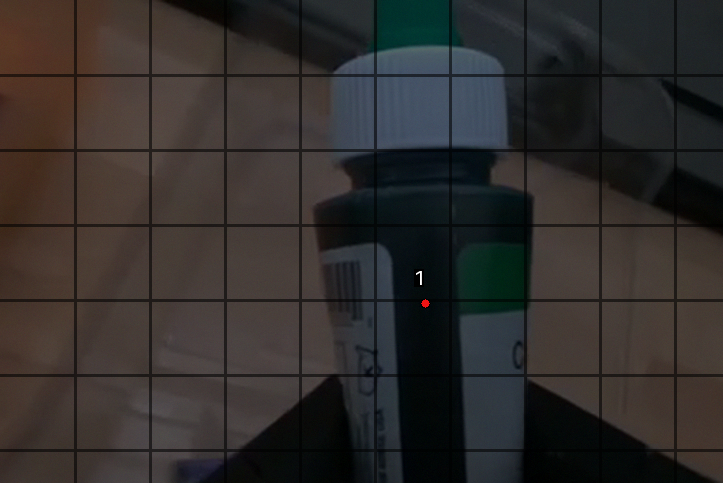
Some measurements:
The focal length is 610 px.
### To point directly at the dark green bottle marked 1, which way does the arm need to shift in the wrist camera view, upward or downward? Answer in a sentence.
As shown by the wrist cam, the gripper reaches the dark green bottle marked 1 in aim by moving up.

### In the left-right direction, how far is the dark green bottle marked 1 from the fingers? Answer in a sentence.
To line the gripper up with the dark green bottle marked 1, it needs to move 4 mm to the left.

